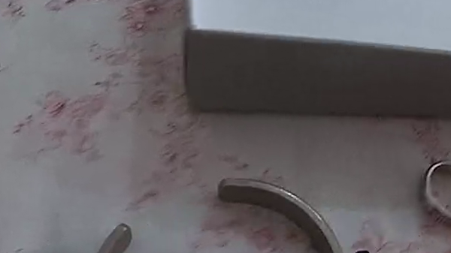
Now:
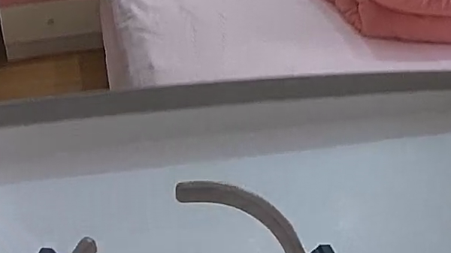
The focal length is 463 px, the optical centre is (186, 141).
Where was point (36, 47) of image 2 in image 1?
out of view
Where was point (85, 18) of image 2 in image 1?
out of view
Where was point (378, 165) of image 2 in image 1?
out of view
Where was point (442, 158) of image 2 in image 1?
out of view
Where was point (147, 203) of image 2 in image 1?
out of view
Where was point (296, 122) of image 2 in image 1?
out of view
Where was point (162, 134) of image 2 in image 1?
out of view
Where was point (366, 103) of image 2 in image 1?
out of view
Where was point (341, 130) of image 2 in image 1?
out of view
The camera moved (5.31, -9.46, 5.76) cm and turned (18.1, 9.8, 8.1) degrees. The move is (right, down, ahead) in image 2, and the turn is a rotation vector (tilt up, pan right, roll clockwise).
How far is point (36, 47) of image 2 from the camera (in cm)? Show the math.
Same point in image 1: out of view, so can't triangulate
Depth by eye ≈ 185.4 cm
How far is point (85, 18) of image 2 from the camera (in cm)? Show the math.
Same point in image 1: out of view, so can't triangulate
Depth by eye ≈ 182.1 cm
